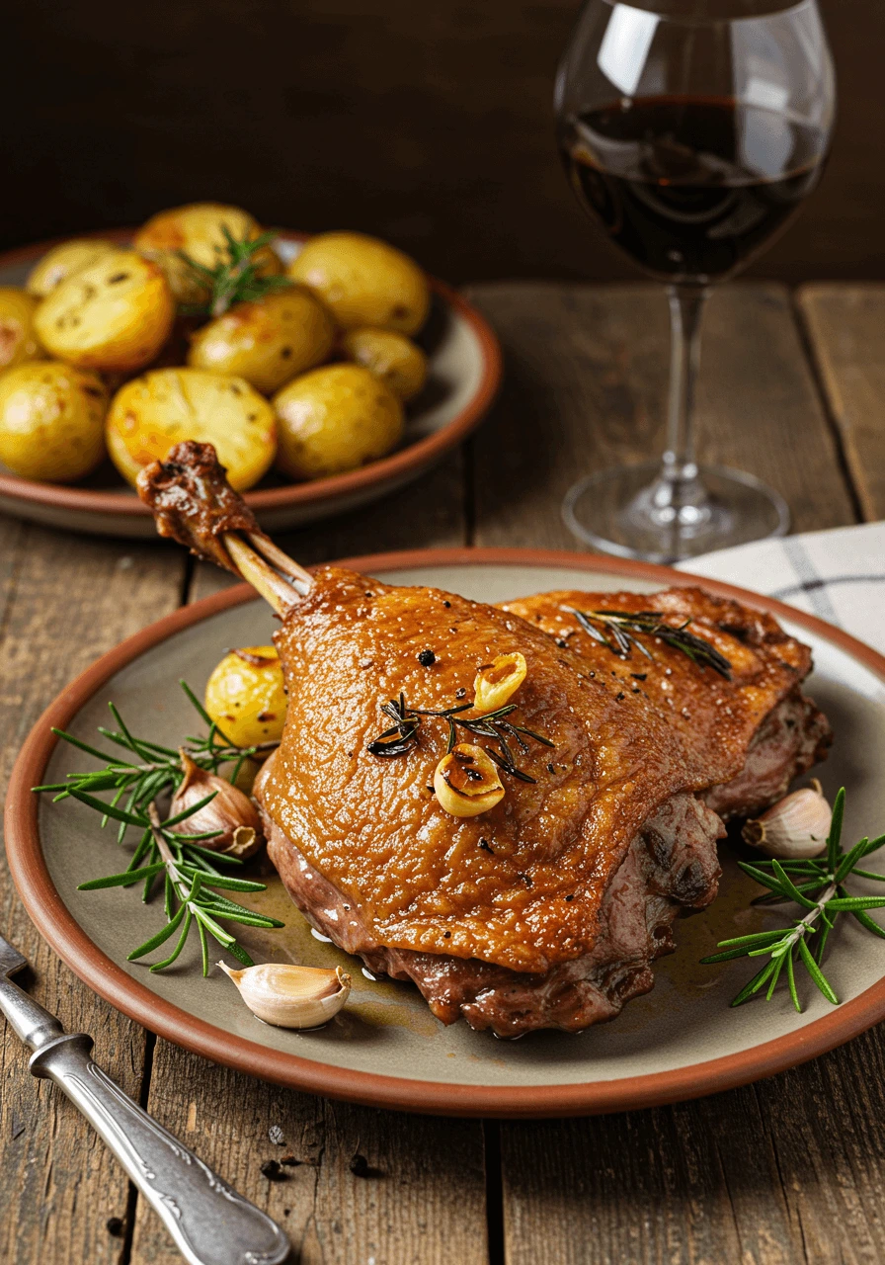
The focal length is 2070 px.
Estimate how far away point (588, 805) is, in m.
0.49
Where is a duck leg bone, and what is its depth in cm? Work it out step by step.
Pixel: (219, 523)
Opposite edges: (154, 462), (298, 601)
Span in the image = √((298 − 154)² + (601 − 462)²) = 200 px
Actual span ≈ 5.5 cm
Distance from the camera = focal length × actual span ÷ span in the image = 2070 × 5.5 ÷ 200 = 56.9 cm
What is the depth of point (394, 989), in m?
0.50
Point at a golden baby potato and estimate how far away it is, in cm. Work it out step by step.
Pixel: (194, 419)
Opposite edges: (108, 414), (276, 432)
Span in the image = √((276 − 108)² + (432 − 414)²) = 169 px
Actual span ≈ 5.6 cm
Distance from the camera = focal length × actual span ÷ span in the image = 2070 × 5.6 ÷ 169 = 68.6 cm
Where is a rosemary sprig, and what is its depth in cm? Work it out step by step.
Pixel: (159, 835)
Opposite edges: (112, 704), (245, 965)
Span in the image = √((245 − 112)² + (965 − 704)²) = 293 px
Actual span ≈ 7.5 cm
Distance from the camera = focal length × actual span ÷ span in the image = 2070 × 7.5 ÷ 293 = 53.0 cm
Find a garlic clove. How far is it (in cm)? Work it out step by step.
Pixel: (291, 992)
Opposite edges: (221, 969), (347, 998)
Span in the image = √((347 − 221)² + (998 − 969)²) = 129 px
Actual span ≈ 3.0 cm
Distance from the camera = focal length × actual span ÷ span in the image = 2070 × 3.0 ÷ 129 = 48.1 cm
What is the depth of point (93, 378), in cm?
70.8
